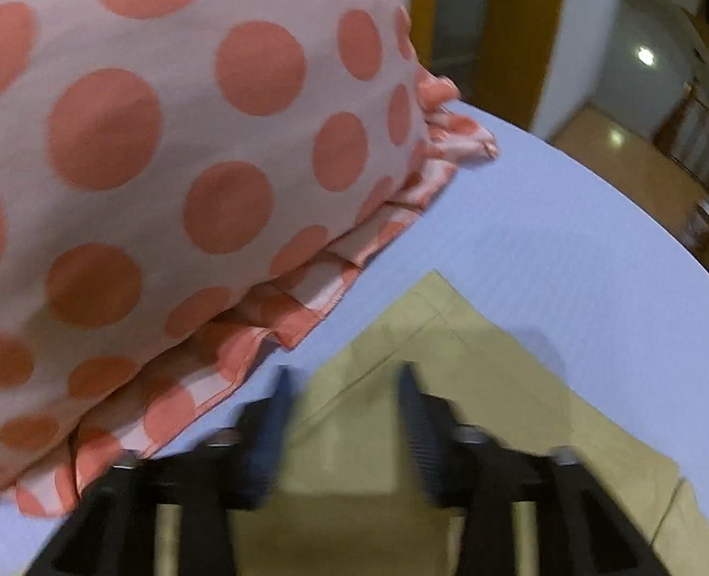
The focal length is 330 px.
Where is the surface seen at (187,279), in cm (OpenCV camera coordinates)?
(-4.6, -0.2, 8.3)

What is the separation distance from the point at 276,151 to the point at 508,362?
11.9cm

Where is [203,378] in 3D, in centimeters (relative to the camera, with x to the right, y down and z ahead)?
(-6.2, 3.7, 12.2)

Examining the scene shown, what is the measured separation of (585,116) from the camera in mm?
1910

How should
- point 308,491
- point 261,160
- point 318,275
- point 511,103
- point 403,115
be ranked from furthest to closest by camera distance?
1. point 511,103
2. point 318,275
3. point 403,115
4. point 308,491
5. point 261,160

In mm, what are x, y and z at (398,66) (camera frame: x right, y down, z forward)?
(19, -93, 114)

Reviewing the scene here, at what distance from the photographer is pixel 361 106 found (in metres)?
0.102

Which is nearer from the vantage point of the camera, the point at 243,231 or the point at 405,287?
the point at 243,231

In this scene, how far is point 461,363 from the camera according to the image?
0.129 metres

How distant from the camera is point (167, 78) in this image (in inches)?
2.01

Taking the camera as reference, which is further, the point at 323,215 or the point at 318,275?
the point at 318,275

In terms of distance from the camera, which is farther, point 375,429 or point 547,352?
point 547,352

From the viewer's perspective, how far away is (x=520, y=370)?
0.410ft

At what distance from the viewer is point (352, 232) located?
0.163 metres

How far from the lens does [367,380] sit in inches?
4.82

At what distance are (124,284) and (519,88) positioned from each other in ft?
4.931

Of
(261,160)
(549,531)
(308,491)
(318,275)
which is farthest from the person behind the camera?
(318,275)

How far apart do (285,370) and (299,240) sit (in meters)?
0.047

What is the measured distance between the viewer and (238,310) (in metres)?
0.136

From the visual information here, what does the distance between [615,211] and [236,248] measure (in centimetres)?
29.0

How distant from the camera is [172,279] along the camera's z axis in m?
0.078

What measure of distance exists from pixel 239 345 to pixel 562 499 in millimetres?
120

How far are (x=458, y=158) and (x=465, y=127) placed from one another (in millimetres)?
32
